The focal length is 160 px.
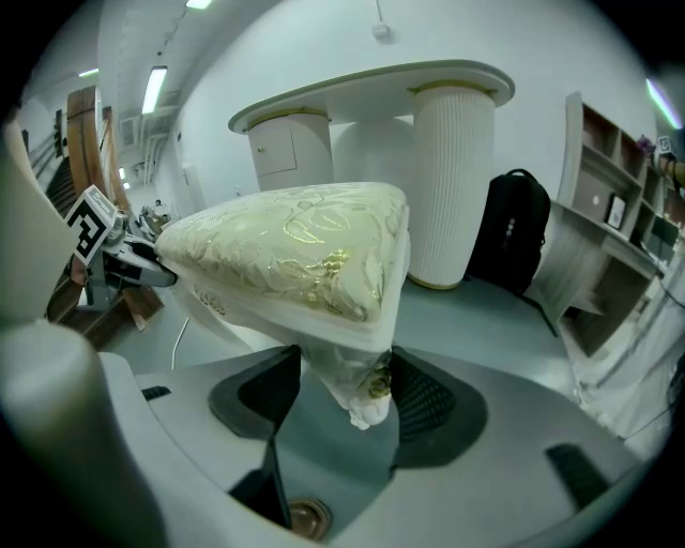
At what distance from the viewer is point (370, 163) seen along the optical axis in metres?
0.86

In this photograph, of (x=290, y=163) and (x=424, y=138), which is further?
(x=290, y=163)

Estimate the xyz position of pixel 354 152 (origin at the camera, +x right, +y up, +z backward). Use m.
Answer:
(0.073, 0.736, -0.867)

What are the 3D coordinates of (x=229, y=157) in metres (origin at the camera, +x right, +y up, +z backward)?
(-1.254, 1.259, -1.351)

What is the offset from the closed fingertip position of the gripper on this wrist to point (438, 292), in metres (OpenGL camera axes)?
(0.383, -0.031, -0.477)

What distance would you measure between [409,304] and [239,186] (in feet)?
6.67

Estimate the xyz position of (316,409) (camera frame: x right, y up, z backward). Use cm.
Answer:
(-5.9, -30.7, -29.3)

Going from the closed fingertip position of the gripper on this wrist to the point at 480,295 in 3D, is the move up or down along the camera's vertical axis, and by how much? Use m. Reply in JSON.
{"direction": "down", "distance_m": 0.045}

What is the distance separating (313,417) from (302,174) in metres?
0.81

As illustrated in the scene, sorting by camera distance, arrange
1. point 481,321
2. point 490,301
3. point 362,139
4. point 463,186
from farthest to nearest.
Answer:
point 362,139, point 490,301, point 481,321, point 463,186

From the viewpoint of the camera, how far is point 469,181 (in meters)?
0.37

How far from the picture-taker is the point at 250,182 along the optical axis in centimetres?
141.1

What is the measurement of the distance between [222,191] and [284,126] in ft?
6.34

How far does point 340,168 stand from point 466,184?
2.696 feet

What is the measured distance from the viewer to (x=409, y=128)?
655mm

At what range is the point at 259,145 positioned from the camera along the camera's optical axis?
522 mm

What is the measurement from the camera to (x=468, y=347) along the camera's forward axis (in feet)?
1.28

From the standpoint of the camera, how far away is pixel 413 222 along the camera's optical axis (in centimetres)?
57.2

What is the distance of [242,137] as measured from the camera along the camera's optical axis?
3.713ft

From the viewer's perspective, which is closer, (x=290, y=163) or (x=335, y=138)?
(x=290, y=163)

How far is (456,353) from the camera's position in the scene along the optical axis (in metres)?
0.39

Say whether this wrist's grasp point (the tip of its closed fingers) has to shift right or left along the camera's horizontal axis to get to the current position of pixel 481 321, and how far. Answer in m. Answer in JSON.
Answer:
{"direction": "right", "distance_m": 0.482}

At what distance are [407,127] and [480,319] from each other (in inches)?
37.86

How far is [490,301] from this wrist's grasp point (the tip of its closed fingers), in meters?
0.71

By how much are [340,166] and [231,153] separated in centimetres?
135.5

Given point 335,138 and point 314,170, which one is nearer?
point 314,170

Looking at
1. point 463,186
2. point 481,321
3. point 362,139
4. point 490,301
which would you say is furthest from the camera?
point 362,139
